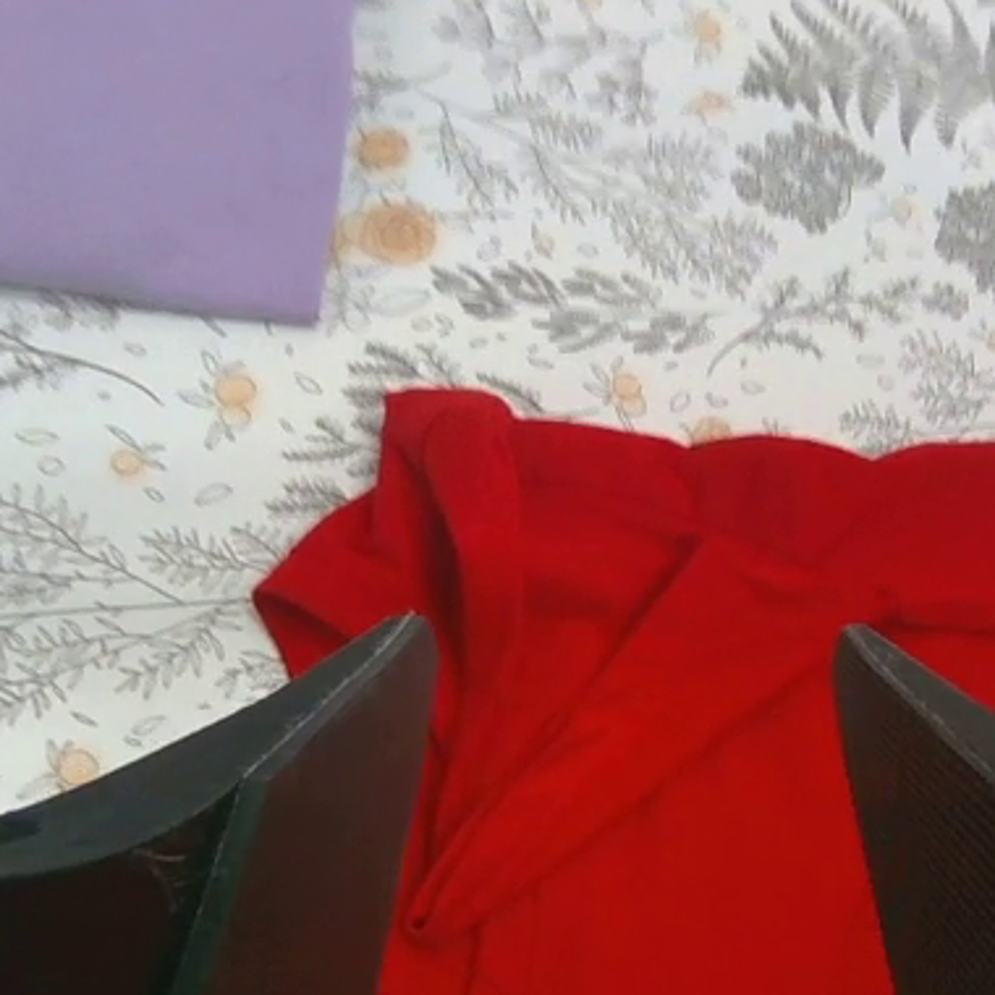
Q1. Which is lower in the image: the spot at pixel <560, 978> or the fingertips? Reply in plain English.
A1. In the image, the spot at pixel <560, 978> appears lower than the fingertips.

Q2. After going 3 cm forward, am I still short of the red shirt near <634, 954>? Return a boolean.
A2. false

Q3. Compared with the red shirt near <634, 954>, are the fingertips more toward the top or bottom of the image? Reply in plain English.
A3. The fingertips are nearer the top of the image than the red shirt near <634, 954>.

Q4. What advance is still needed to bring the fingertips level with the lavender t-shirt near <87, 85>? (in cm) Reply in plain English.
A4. Counting only the direction the gripper points, the lavender t-shirt near <87, 85> is ahead of the jaw tips by 25.8 cm.

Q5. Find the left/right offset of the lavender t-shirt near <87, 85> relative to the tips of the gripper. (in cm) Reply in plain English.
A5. The side offset from the fingertips to the lavender t-shirt near <87, 85> works out to 19.0 cm left.

